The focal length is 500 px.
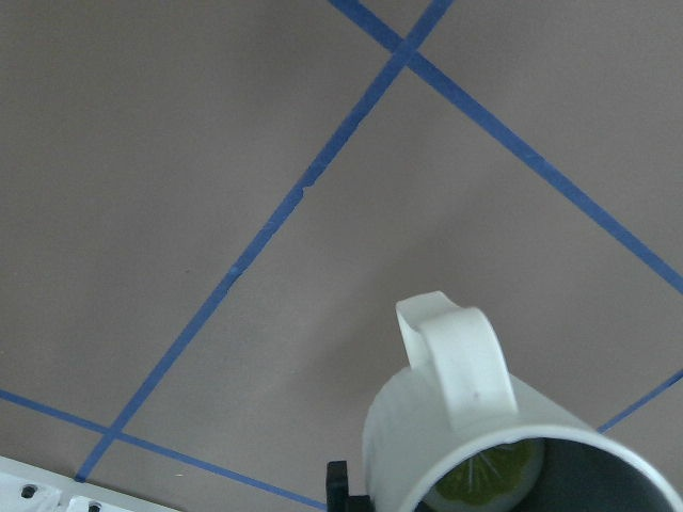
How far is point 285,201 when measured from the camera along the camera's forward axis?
32.7cm

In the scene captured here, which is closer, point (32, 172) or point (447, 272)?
point (32, 172)

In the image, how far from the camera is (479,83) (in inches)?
11.70

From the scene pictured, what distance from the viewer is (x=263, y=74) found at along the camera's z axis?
0.284m

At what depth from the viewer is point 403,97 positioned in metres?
0.298

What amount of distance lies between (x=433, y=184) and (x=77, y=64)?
22.2cm

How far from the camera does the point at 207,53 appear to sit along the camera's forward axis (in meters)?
0.276

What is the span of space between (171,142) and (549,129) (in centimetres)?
23.6

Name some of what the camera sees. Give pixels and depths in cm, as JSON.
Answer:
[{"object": "lemon", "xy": [479, 481], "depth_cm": 21.9}]

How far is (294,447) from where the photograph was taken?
1.520ft

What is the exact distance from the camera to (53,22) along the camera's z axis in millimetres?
262

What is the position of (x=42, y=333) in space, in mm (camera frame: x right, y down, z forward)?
(-223, 55, 368)

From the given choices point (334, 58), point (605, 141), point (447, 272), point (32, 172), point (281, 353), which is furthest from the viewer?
point (281, 353)

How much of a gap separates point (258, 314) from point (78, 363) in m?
0.148

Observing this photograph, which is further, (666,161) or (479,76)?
(666,161)

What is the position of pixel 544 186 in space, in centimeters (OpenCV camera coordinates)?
(13.8, -5.0, 33.8)

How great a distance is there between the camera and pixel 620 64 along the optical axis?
0.298m

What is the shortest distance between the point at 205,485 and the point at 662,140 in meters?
0.481
